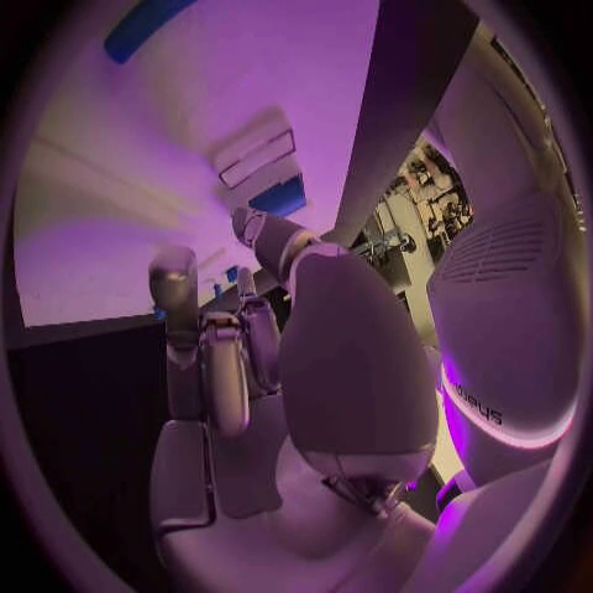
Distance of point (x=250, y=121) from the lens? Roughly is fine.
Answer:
8 cm
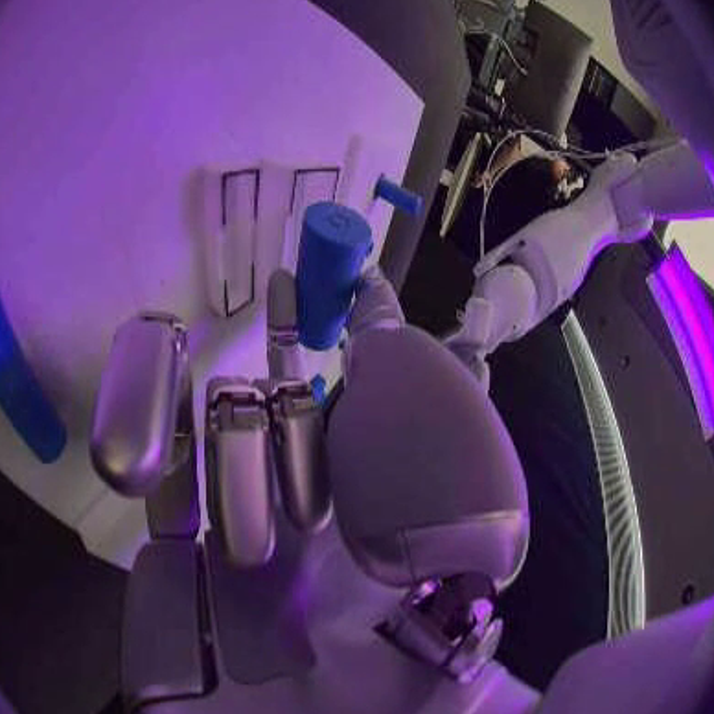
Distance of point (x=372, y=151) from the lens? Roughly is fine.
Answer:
18 cm
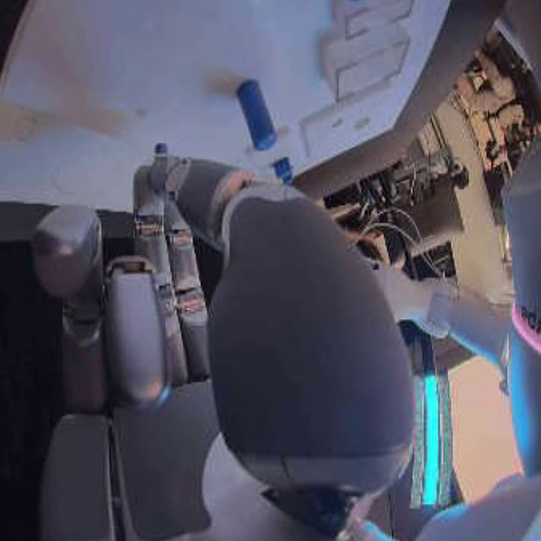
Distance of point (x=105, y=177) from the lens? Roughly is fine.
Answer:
15 cm
